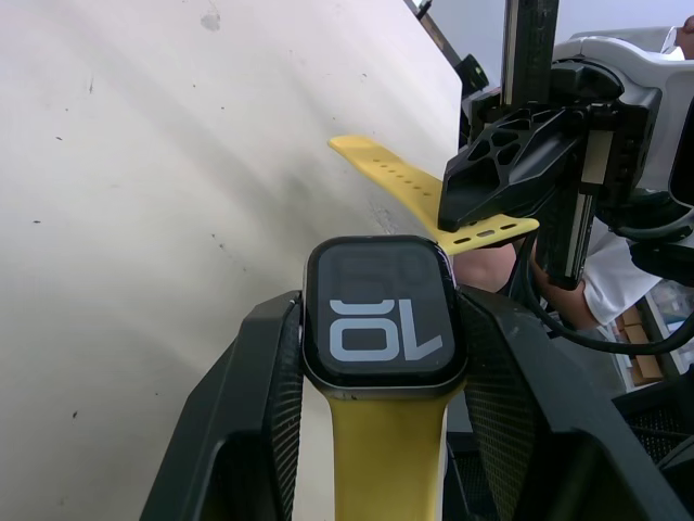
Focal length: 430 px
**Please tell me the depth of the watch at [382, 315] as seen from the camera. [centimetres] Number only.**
9.2

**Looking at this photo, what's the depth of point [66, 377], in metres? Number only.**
0.102

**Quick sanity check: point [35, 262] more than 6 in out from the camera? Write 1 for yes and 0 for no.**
0

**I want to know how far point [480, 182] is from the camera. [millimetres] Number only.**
131

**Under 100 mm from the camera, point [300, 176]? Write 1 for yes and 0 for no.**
0

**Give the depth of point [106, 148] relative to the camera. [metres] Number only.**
0.135

